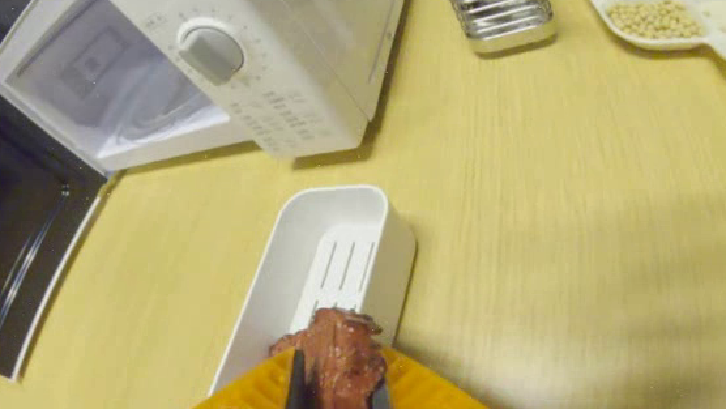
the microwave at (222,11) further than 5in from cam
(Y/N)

Y

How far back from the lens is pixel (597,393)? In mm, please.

140mm

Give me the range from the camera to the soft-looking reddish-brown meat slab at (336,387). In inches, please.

4.5in

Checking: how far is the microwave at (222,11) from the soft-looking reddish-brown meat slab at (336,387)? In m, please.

0.200m

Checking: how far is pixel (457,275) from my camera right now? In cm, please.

20.9cm

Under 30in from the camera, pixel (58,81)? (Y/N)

Y

